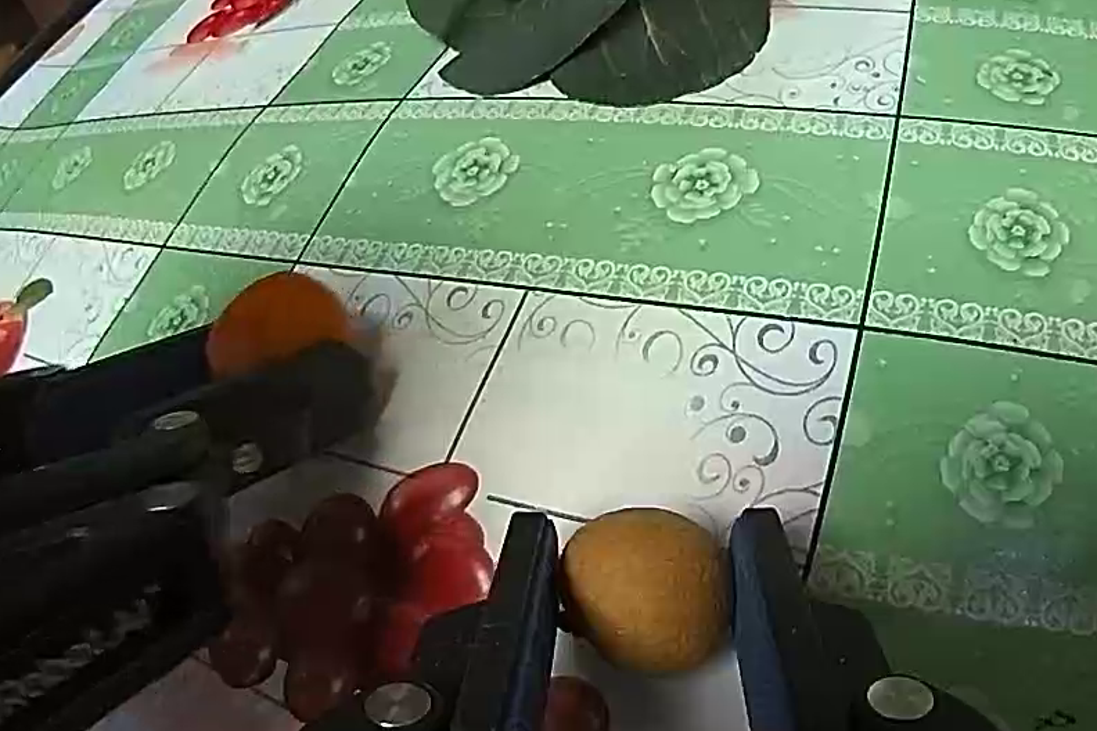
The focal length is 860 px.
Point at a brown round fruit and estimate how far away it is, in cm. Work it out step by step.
Pixel: (646, 589)
Endpoints: (645, 508), (645, 672)
Size in pixels = 672 - 508 = 164 px
Actual size: about 2.2 cm
Distance = focal length * actual size / size in pixels = 860 * 2.2 / 164 = 11.5 cm
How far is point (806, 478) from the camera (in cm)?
13.5
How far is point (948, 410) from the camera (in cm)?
13.6
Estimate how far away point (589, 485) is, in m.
0.144
